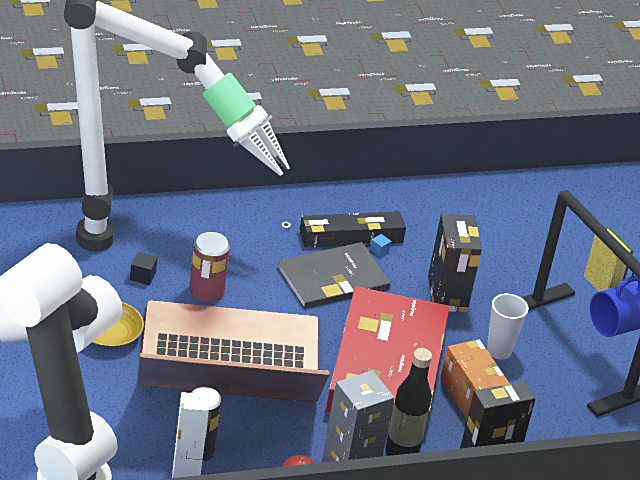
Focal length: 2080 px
> What's the camera's distance to the mug at 617,308?
The camera sees the mug at 617,308 at a depth of 12.0 ft.
> Which is the closer of the two, pixel 2,62 or the bottle at 411,408?
Between the bottle at 411,408 and pixel 2,62, the nearer to the camera turns out to be the bottle at 411,408.
> Report the depth value at the block at 143,268.
The z-distance from the camera to the block at 143,268 is 12.5 ft.
> Need depth of the box at 190,434 from the camera.
The distance between the lens and the box at 190,434 is 11.1 ft.
> Tell me if pixel 97,430 is nearer to the camera than 20 ft. Answer yes or no.
yes
> Find the distance between pixel 305,238 and the camera.
As far as I can tell, pixel 305,238 is 13.0 ft from the camera.
> what is distance of pixel 417,391 to the camera
As far as I can tell, pixel 417,391 is 11.4 ft from the camera.
